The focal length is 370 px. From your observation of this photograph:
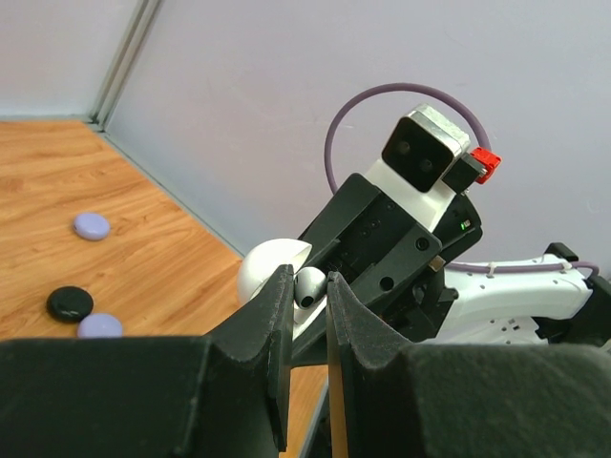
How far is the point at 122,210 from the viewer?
647 millimetres

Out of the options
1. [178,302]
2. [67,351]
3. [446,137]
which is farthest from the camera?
[178,302]

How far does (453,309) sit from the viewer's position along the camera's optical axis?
1.194 feet

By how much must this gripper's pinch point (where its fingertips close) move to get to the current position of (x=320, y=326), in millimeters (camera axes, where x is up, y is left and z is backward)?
(-28, -5, -32)

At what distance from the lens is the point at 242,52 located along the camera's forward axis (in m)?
0.73

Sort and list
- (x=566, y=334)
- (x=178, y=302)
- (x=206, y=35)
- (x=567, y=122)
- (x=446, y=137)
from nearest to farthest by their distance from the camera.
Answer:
1. (x=446, y=137)
2. (x=566, y=334)
3. (x=178, y=302)
4. (x=567, y=122)
5. (x=206, y=35)

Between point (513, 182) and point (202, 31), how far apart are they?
2.190 feet

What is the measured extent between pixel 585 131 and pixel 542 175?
0.09 m

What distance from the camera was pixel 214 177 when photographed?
83.2 cm

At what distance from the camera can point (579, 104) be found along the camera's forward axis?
2.000 ft

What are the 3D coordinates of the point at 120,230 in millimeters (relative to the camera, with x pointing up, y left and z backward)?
(3, 312, -607)

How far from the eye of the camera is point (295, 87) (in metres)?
0.73

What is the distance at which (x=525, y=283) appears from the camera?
38.8cm

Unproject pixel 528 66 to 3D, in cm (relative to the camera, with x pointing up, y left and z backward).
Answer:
(27.6, -36.1, -61.2)

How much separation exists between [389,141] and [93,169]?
63.4 centimetres

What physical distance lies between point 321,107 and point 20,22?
502 mm

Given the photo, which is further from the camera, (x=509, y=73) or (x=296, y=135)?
(x=296, y=135)

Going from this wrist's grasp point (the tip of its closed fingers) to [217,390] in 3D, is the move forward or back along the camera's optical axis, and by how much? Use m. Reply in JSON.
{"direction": "back", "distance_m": 0.108}

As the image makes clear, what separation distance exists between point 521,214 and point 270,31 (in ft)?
1.92

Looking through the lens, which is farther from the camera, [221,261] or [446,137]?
[221,261]

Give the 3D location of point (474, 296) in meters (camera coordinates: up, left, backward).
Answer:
(-0.064, -0.163, -0.370)

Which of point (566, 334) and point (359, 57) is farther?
point (359, 57)

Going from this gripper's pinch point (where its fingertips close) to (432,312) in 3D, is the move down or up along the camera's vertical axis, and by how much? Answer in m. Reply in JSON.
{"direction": "down", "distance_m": 0.056}

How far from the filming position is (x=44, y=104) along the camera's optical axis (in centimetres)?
71.3

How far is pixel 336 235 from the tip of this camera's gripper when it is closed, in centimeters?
7.2

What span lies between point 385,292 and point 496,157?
0.12 metres

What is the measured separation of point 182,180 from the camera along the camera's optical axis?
2.808 feet
